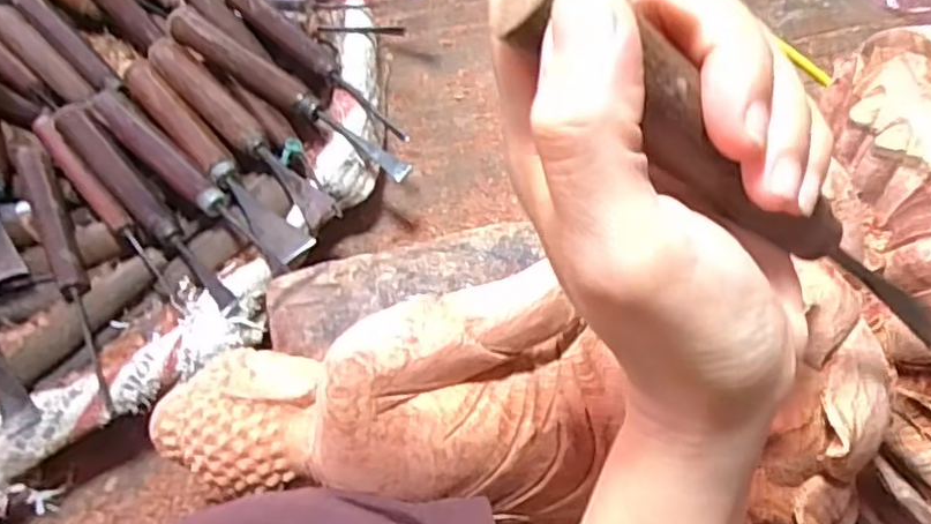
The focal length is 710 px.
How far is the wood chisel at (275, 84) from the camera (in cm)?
46.2
